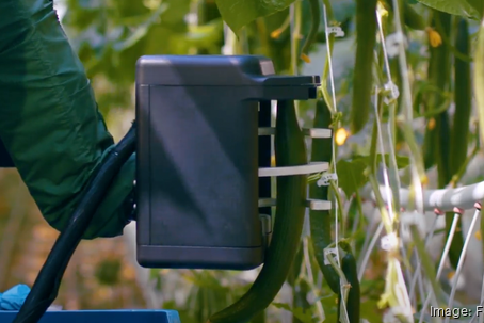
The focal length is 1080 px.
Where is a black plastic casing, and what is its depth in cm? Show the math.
Position in the image: (205, 158)
Endpoints: (188, 267), (220, 55)
Apparent size = sqrt((220 - 188)^2 + (267 - 55)^2) = 214 px
Real size ≈ 31.1 cm
Depth = focal length * real size / apparent size = 1080 * 31.1 / 214 = 157.0 cm
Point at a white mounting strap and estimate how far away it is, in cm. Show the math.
Position in the image: (305, 130)
Endpoints: (258, 130), (331, 132)
Apparent size = sqrt((331 - 258)^2 + (132 - 130)^2) = 73 px
Real size ≈ 11.1 cm
Depth = focal length * real size / apparent size = 1080 * 11.1 / 73 = 164.2 cm
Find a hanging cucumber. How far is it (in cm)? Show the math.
Position in the image: (321, 193)
Endpoints: (319, 99), (336, 293)
Apparent size = sqrt((336 - 319)^2 + (293 - 99)^2) = 195 px
Real size ≈ 32.8 cm
Depth = focal length * real size / apparent size = 1080 * 32.8 / 195 = 181.7 cm
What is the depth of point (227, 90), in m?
1.554
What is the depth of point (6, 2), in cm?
156.9
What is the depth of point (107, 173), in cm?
163.0
